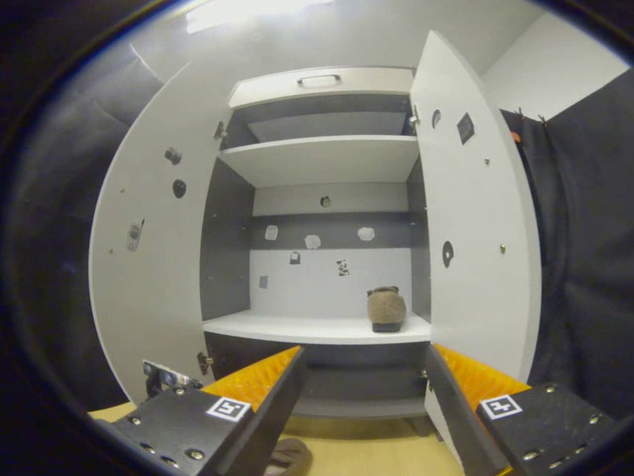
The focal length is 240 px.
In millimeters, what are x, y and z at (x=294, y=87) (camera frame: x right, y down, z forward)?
(-87, -457, 515)

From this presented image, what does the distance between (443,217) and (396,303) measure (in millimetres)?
204

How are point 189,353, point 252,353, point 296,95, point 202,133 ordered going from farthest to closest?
1. point 252,353
2. point 296,95
3. point 202,133
4. point 189,353

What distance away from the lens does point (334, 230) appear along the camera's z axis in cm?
70.9

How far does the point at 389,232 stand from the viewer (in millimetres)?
673

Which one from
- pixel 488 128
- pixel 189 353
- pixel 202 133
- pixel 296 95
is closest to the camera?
pixel 488 128

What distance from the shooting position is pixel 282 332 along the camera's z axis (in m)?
0.415

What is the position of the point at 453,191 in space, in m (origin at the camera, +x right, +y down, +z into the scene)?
(0.174, -0.073, 0.263)

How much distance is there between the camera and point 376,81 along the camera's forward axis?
1.575 feet

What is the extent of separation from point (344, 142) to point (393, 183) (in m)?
0.288

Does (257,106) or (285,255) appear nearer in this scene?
(257,106)

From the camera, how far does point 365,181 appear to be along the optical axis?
0.710m

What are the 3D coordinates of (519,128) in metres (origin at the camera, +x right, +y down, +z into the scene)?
(0.920, -0.644, 0.694)

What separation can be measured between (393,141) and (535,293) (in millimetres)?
455

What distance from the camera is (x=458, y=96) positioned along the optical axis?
0.204m

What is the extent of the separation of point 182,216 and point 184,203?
0.029 m

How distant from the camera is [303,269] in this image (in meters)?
0.706

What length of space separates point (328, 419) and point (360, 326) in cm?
26.1

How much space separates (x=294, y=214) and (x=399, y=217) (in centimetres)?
32.6

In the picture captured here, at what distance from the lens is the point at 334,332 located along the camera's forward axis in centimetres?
42.1

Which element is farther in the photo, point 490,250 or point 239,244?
point 239,244

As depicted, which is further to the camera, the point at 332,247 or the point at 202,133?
the point at 332,247

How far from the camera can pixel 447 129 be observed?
10.25 inches
